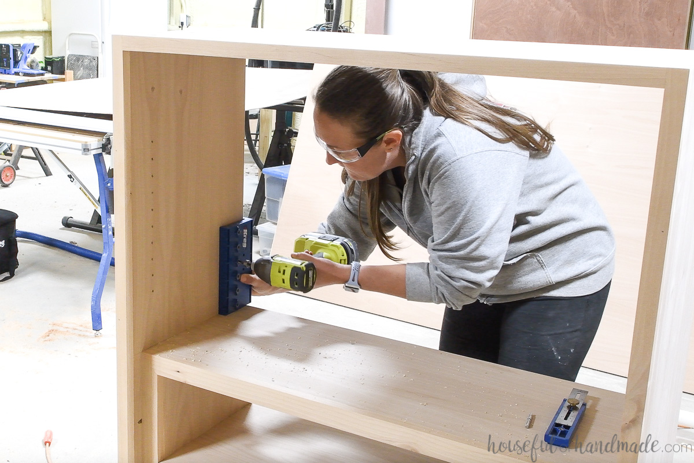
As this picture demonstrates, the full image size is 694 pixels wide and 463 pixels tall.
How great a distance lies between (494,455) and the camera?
2.60 feet

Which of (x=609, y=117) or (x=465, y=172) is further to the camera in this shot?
(x=609, y=117)

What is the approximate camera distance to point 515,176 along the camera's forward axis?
42.0 inches

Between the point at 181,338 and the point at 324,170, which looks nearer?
the point at 181,338

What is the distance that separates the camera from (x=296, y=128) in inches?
208

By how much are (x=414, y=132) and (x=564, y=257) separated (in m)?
0.39

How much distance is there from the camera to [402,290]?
1216 millimetres

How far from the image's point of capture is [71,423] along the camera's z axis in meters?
1.83

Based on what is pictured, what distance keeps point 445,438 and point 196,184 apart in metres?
0.59

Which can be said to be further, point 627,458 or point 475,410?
point 475,410

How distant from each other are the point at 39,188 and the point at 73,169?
16.1 inches

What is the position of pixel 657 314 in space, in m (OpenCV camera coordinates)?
(0.32, 0.08, 0.63)

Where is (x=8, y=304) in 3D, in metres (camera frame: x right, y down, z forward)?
(-1.42, 0.31, 2.61)

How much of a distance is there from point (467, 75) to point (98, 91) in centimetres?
236

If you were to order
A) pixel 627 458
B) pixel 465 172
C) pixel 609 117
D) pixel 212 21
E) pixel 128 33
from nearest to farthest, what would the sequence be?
pixel 627 458 → pixel 128 33 → pixel 465 172 → pixel 609 117 → pixel 212 21

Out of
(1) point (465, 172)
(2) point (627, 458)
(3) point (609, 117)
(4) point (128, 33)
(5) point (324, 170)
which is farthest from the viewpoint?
(5) point (324, 170)

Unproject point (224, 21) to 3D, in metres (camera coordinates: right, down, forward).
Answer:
(-1.12, -1.93, 5.72)

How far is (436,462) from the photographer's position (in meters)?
1.18

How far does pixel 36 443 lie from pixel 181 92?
4.07ft

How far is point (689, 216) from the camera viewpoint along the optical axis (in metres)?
0.62

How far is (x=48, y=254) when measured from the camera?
318cm

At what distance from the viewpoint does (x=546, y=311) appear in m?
1.24

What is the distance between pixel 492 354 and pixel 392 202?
1.40ft
